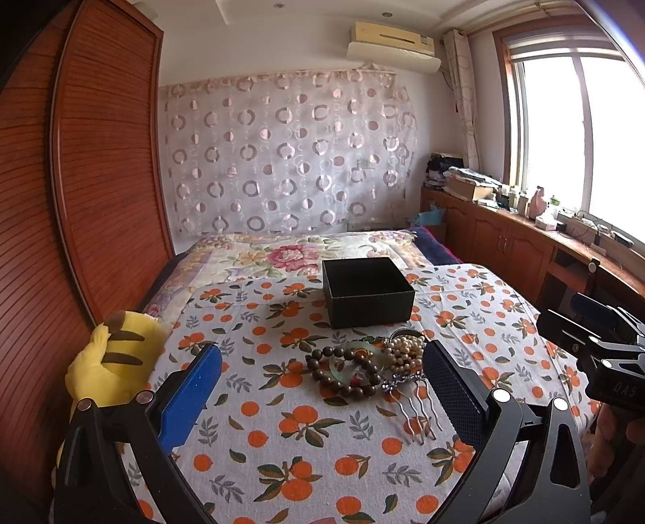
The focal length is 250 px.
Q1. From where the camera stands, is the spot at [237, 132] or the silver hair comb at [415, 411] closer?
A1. The silver hair comb at [415, 411]

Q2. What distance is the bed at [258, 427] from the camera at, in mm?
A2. Approximately 220 millimeters

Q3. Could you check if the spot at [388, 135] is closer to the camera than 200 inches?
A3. Yes

